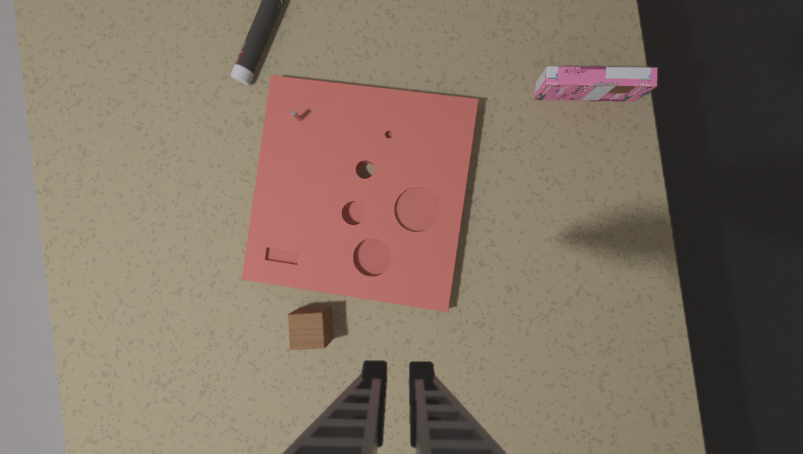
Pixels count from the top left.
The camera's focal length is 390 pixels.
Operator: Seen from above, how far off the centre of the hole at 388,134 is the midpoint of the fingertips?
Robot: approx. 14 centimeters
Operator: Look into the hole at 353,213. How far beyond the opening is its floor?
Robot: approx. 1 centimeter
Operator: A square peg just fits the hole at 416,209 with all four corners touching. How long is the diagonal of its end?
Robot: approx. 4 centimeters
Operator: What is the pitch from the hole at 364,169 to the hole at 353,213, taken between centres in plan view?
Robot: approx. 4 centimeters
